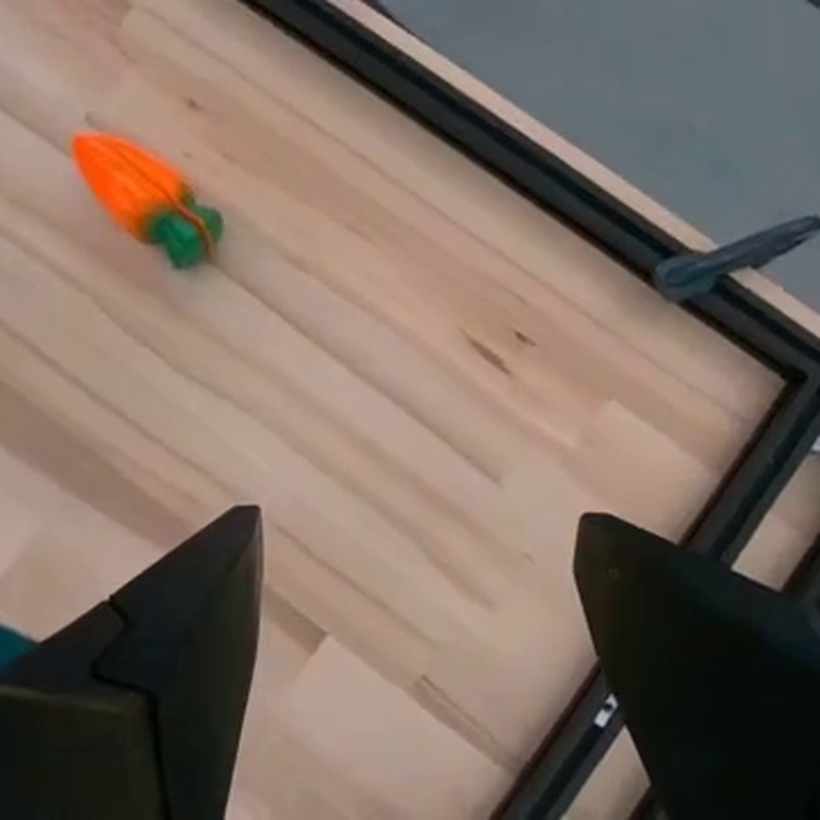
Would it be wrong to say the gripper is to the left of the orange toy carrot in the wrist camera image? Answer in JSON.
Answer:
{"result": "yes"}
When laying out callouts, which side of the orange toy carrot, left or right, is nearer the gripper? Answer in JSON.
Answer:
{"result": "right"}
